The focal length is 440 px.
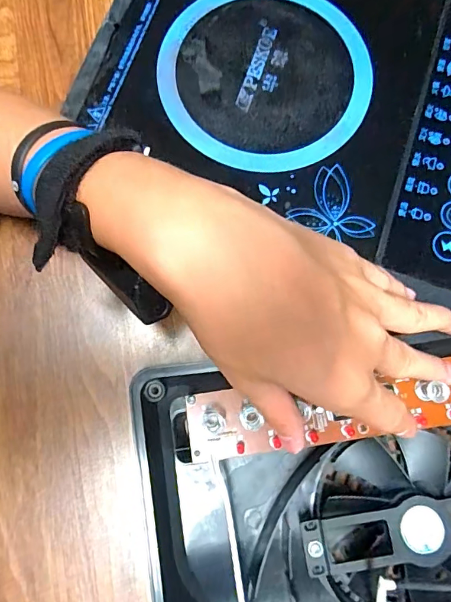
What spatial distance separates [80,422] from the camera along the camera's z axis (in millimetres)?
312

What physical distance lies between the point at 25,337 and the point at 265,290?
219mm

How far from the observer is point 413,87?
13.30 inches

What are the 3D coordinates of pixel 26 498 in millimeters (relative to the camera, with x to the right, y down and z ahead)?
(-134, 132, 303)

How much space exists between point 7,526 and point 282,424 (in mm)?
202

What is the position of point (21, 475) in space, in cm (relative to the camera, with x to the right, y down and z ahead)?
(-13.9, 11.7, 30.5)

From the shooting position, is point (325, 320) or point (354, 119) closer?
point (325, 320)

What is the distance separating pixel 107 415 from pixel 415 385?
0.673 ft

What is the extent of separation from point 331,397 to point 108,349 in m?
0.178

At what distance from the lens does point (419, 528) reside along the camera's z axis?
10.76 inches

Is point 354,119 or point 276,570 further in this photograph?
point 354,119

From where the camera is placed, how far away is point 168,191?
18.0 cm

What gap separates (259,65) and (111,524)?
35.4 centimetres

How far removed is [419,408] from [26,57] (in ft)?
1.324

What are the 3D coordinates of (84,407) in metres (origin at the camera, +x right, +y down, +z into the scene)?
(-0.100, 0.074, 0.313)

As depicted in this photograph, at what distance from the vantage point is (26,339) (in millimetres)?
318

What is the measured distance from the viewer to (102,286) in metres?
0.318

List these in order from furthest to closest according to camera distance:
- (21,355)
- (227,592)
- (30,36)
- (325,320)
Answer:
(30,36)
(21,355)
(227,592)
(325,320)

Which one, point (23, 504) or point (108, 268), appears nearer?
point (108, 268)

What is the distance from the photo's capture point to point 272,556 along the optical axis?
286 millimetres

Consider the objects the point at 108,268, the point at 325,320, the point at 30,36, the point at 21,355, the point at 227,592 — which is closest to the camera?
the point at 325,320

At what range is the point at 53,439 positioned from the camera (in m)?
0.309

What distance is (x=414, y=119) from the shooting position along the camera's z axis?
13.16 inches
